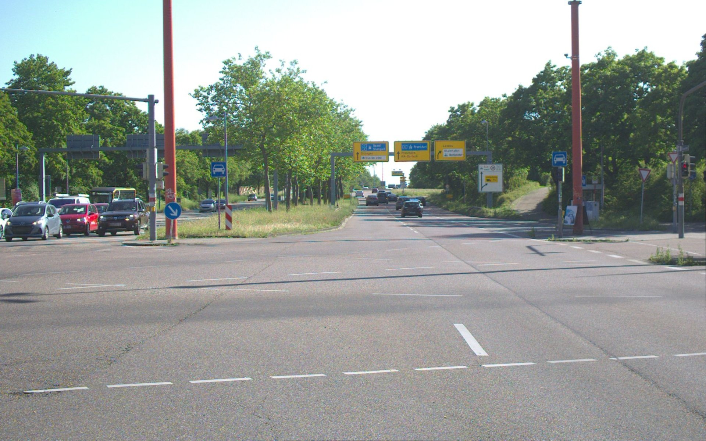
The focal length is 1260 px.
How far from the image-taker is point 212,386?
10699 millimetres

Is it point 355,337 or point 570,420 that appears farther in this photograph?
point 355,337

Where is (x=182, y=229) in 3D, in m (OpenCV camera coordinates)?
(-6.43, 0.50, 48.08)

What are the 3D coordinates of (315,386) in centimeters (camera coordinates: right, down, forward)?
(-30, 143, 1064)

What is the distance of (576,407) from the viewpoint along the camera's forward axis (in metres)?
9.60

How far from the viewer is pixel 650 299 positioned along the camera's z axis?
63.6ft

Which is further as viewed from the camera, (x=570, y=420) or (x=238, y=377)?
(x=238, y=377)

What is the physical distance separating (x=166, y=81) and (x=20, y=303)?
3047cm

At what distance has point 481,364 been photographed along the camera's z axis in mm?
11971

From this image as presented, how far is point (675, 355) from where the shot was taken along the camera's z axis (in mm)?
12815

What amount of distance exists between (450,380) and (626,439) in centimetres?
277

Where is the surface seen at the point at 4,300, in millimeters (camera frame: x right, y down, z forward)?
(-5241, 1273, 19052)

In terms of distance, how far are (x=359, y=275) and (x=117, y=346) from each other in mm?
12299

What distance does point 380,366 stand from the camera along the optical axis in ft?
38.7

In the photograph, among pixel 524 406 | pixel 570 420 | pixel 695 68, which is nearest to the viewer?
pixel 570 420

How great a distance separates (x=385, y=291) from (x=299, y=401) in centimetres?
1073

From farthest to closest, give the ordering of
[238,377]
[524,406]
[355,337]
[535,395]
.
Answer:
1. [355,337]
2. [238,377]
3. [535,395]
4. [524,406]

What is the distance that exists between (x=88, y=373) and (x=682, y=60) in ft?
216

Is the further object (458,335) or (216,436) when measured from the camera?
(458,335)

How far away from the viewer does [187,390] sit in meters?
10.4

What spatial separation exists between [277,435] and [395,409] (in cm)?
131

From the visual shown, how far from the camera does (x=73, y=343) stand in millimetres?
13519

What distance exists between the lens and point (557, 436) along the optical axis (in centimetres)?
835
